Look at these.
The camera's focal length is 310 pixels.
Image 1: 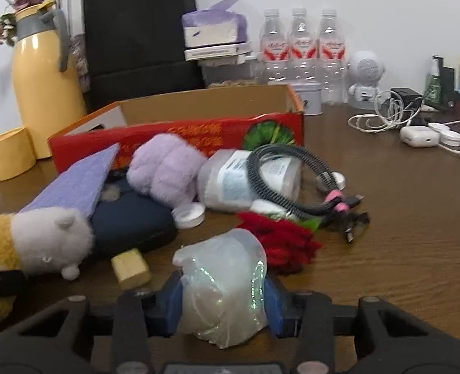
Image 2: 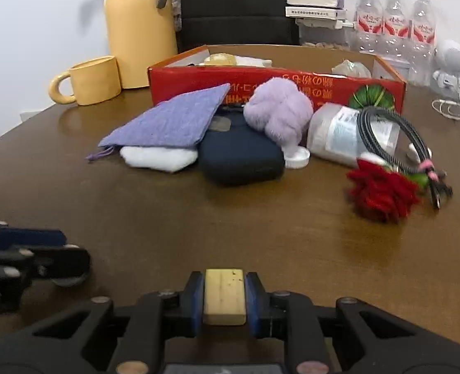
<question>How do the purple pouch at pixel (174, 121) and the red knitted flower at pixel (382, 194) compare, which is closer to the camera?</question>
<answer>the red knitted flower</answer>
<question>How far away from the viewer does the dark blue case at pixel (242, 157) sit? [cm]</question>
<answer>25.0 centimeters</answer>
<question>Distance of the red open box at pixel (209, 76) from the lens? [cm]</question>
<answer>35.9 centimeters</answer>
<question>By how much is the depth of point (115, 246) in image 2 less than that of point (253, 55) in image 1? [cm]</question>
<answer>33.5 centimeters</answer>
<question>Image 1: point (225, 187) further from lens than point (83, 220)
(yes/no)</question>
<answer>yes</answer>
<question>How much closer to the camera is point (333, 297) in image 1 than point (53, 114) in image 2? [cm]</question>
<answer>32.8 centimeters</answer>
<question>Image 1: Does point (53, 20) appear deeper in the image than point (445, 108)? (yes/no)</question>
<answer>no</answer>
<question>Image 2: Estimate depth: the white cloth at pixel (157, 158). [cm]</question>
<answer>28.3 centimeters</answer>
